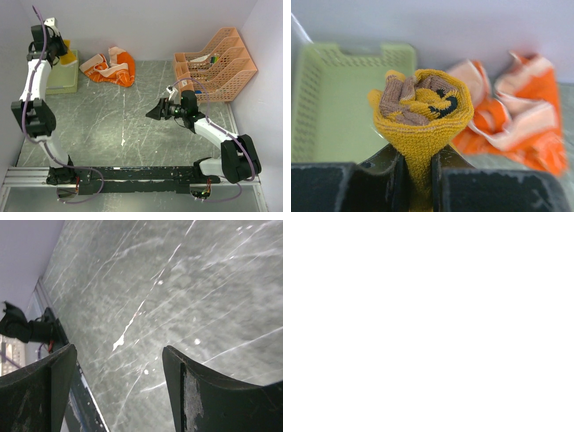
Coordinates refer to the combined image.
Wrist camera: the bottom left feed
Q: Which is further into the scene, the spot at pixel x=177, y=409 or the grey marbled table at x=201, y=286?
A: the grey marbled table at x=201, y=286
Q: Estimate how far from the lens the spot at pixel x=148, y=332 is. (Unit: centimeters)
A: 30.7 centimeters
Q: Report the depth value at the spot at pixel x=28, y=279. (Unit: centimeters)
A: 68.9 centimeters
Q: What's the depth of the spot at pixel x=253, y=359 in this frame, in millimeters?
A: 207 millimeters
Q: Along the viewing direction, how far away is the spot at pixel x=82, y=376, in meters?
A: 0.413 meters
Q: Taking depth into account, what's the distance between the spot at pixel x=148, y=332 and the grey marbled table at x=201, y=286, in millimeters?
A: 104 millimeters
